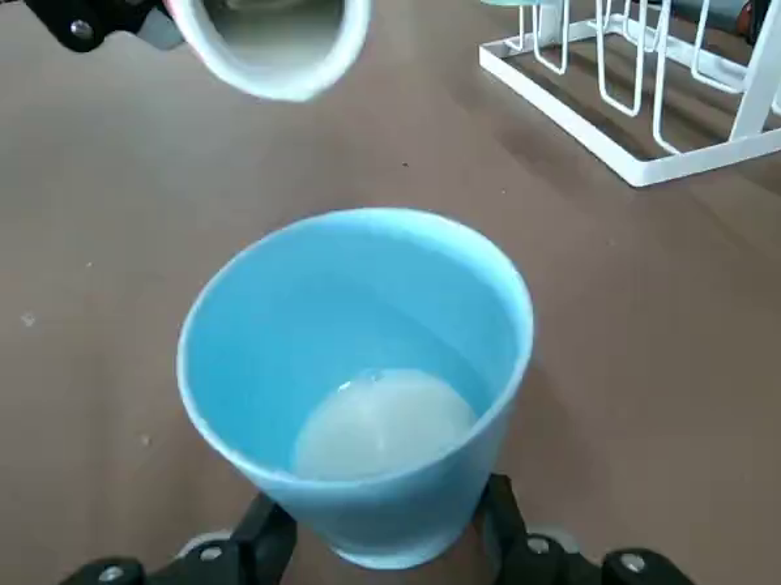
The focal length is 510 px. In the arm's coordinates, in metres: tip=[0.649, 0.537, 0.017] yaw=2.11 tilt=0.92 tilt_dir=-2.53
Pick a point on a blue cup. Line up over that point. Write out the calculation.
Blue cup: pixel (357, 379)
Where the gripper would land: (391, 492)
Error right in the picture: about -0.011 m
Error up in the picture: about 0.034 m
Picture right, in the arm's axes = (cos(yaw), sin(yaw)) = (cos(2.11), sin(2.11)) = (-0.513, 0.858)
Picture up, in the arm's axes = (-sin(yaw), cos(yaw)) = (-0.858, -0.513)
Move = error right * picture right + error up * picture up = -0.011 * (-0.513, 0.858) + 0.034 * (-0.858, -0.513) = (-0.024, -0.027) m
New position = tip + move = (0.649, 0.537) + (-0.024, -0.027) = (0.625, 0.510) m
Length of the move = sqrt((-0.024)^2 + (-0.027)^2) = 0.036 m
Lined up before moving (within 0.02 m)? 0.036 >= 0.02, so no
